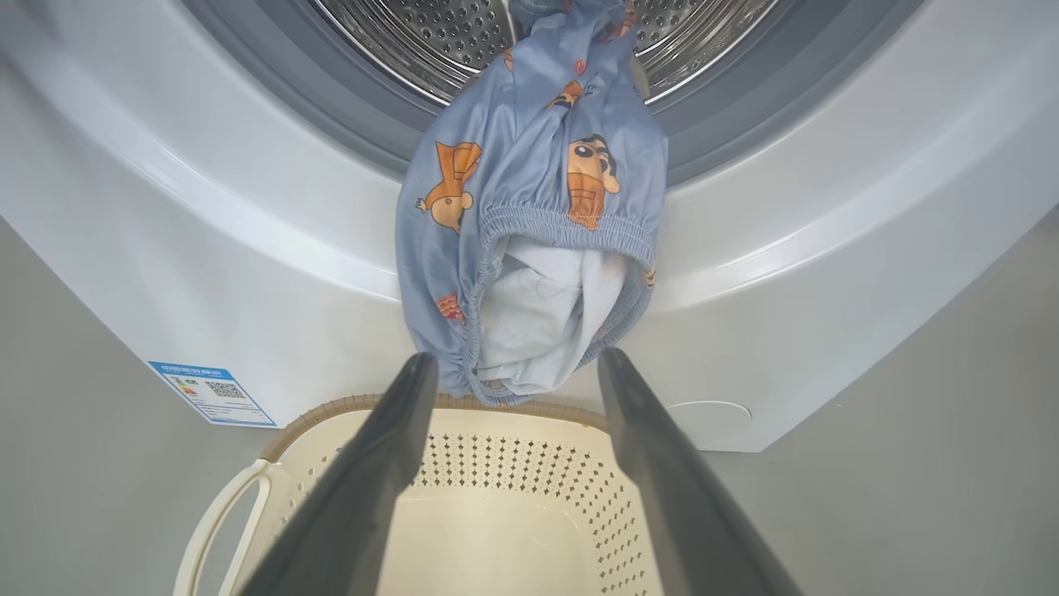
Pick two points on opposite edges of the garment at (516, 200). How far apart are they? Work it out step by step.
Actual size ≈ 12.3 cm
Edge pixels: (401, 193), (661, 209)
Size in the image = √((661 - 401)² + (209 - 193)²) = 260 px
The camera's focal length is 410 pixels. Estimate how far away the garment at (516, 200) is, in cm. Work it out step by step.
Distance = focal length · actual size / size in the image = 410 · 12.3 / 260 = 19.4 cm
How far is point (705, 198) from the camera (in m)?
0.218
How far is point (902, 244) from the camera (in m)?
0.212
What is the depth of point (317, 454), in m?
0.312
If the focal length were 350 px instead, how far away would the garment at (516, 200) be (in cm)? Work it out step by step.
Distance = focal length · actual size / size in the image = 350 · 12.3 / 260 = 16.6 cm
